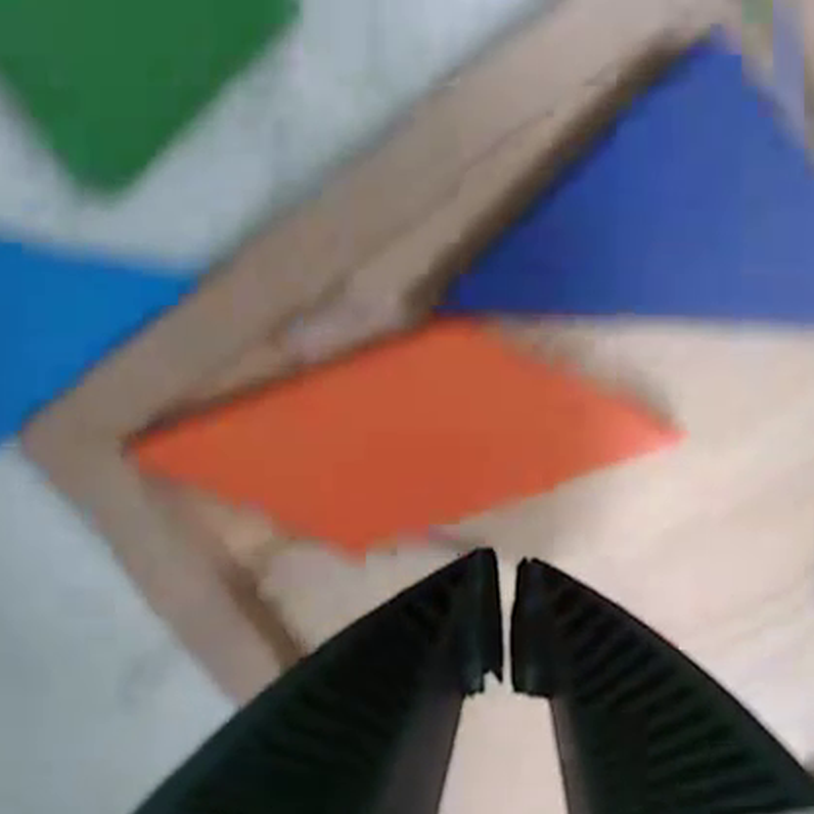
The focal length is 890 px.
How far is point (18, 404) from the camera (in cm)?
12.8
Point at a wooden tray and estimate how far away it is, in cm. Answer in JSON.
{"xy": [347, 227], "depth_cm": 11.7}
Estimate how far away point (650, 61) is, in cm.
11.6
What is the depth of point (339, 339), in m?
0.126
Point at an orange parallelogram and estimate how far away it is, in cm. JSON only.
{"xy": [398, 435], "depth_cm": 12.5}
